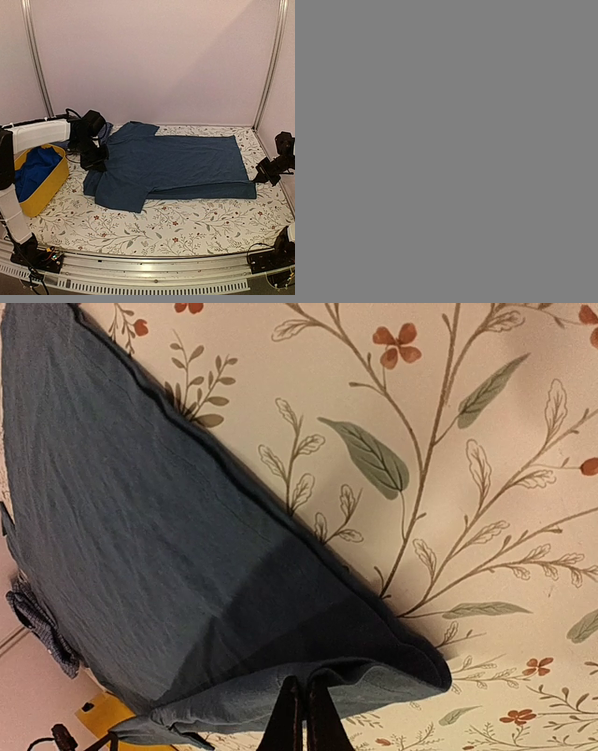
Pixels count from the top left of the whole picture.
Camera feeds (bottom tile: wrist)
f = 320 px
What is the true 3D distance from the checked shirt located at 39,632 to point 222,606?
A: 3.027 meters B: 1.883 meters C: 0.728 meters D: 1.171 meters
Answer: C
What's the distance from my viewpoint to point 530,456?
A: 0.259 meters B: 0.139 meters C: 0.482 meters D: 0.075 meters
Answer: D
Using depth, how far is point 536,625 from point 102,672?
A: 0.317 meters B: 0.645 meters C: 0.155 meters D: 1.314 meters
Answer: B
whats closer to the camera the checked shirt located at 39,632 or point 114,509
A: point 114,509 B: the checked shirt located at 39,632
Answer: A
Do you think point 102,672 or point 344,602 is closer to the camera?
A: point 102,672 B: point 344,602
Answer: B
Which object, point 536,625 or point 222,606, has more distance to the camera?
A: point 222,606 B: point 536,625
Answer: A
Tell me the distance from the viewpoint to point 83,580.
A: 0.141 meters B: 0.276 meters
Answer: B
